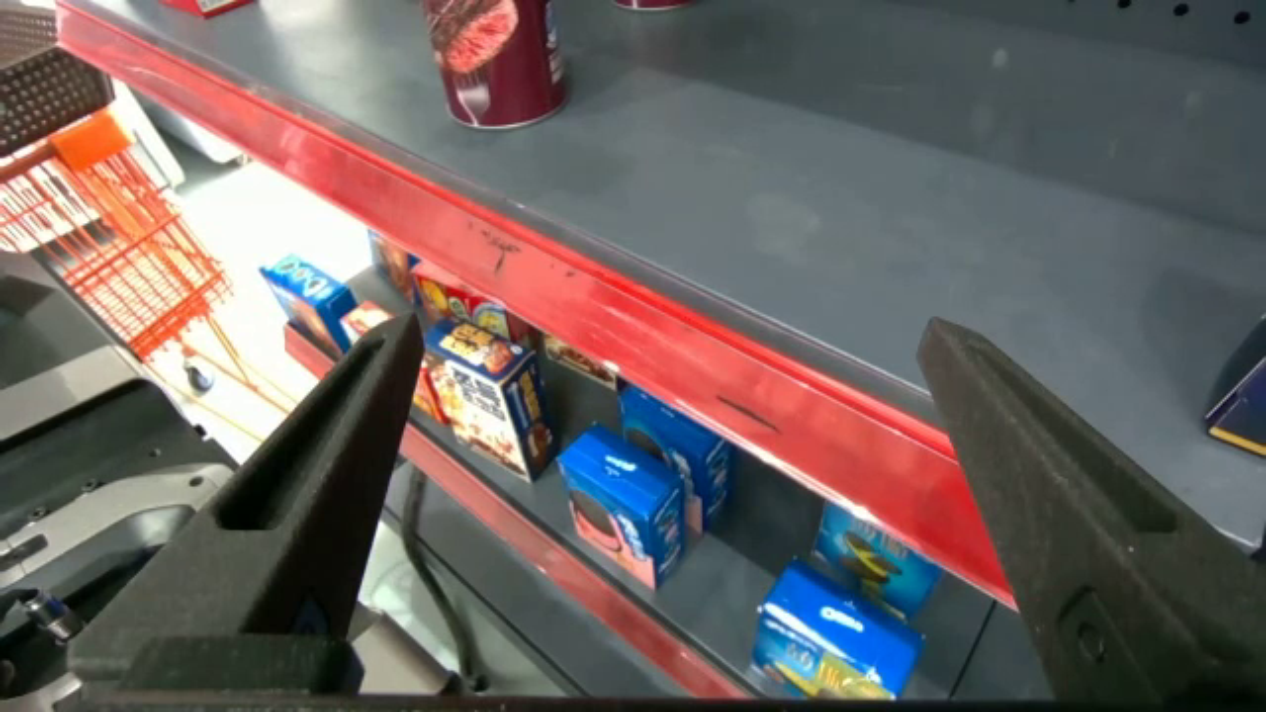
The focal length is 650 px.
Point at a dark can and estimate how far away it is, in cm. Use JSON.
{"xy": [495, 36], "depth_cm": 31.6}
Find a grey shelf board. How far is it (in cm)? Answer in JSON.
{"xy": [851, 167], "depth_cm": 29.9}
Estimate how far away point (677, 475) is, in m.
0.51
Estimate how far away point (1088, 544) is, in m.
0.08
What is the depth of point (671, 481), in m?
0.51
